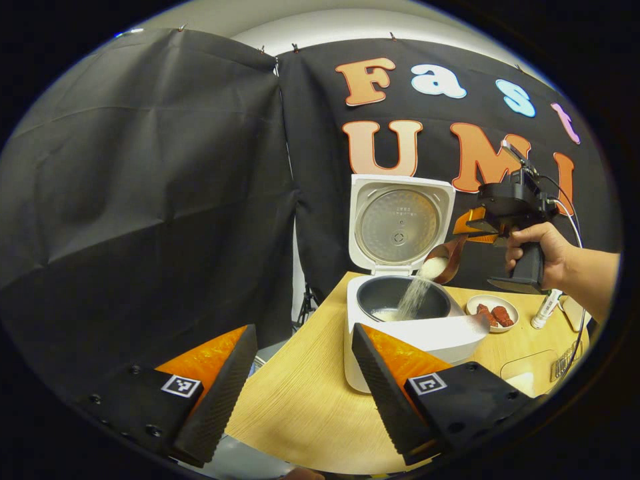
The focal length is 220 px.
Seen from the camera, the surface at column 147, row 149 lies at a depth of 36.9 centimeters.
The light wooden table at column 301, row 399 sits 29.0 centimeters from the camera.
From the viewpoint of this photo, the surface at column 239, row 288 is 77.3 centimeters away.
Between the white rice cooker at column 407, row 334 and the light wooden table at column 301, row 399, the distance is 24.1 centimeters.
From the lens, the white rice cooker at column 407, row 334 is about 27.2 centimeters away.
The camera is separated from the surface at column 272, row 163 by 87.2 centimeters.
